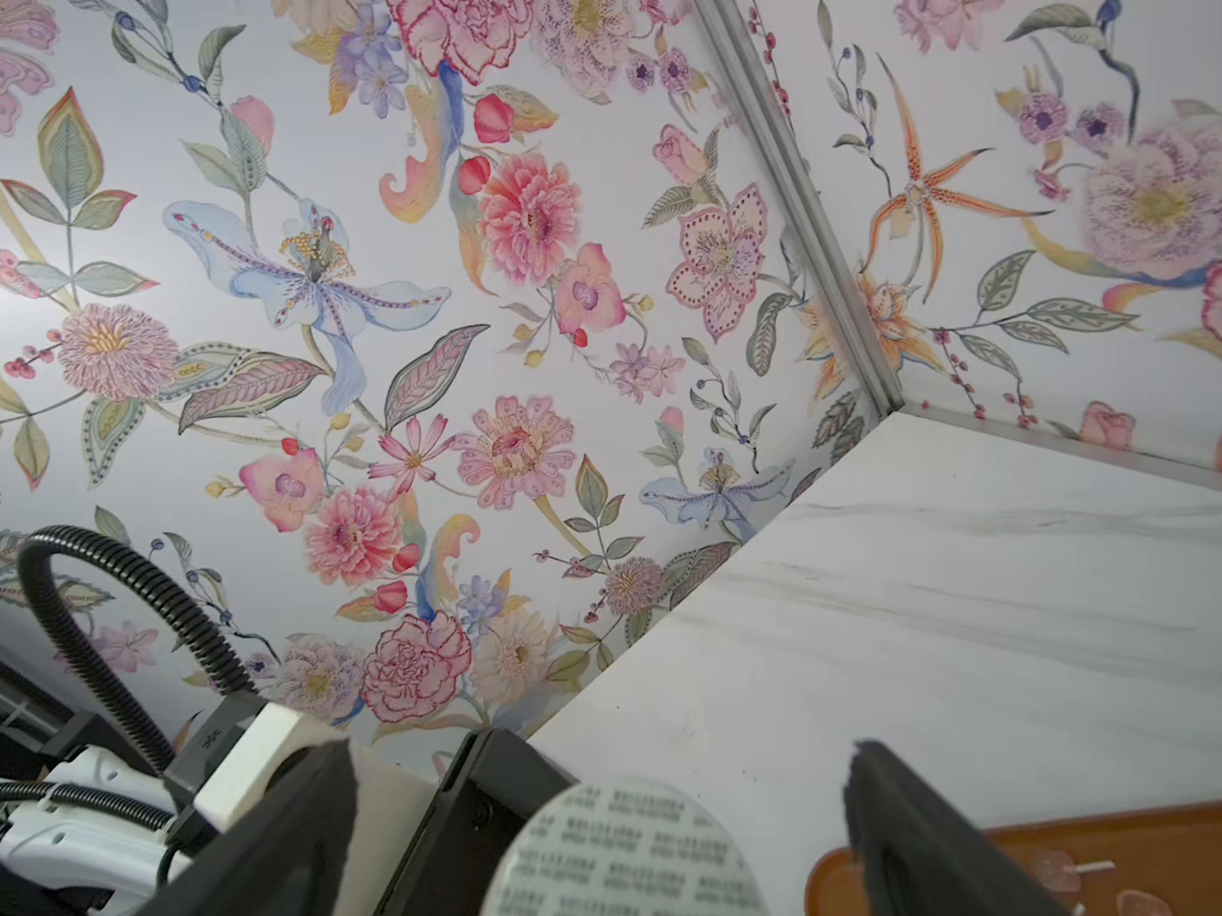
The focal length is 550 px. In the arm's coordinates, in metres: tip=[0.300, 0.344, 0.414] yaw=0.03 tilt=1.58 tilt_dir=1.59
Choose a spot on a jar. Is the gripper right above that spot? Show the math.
Jar: at (622, 885)
Going straight down, the gripper lands at: (627, 808)
Offset right in the picture ≈ -0.003 m
Offset up in the picture ≈ -0.010 m
Picture right, in the arm's axes = (cos(yaw), sin(yaw)) = (cos(0.03), sin(0.03)) = (1.000, 0.030)
Picture up, in the arm's axes = (-sin(yaw), cos(yaw)) = (-0.030, 1.000)
Move = offset right × picture right + offset up × picture up = -0.003 × (1.000, 0.030) + (-0.010) × (-0.030, 1.000) = (-0.003, -0.010) m
Target = tip + move = (0.300, 0.344) + (-0.003, -0.010) = (0.297, 0.334) m
Distance to move = √((-0.003)² + (-0.010)²) = 0.010 m
Lined up (within 0.02 m)? 0.010 < 0.02, so yes
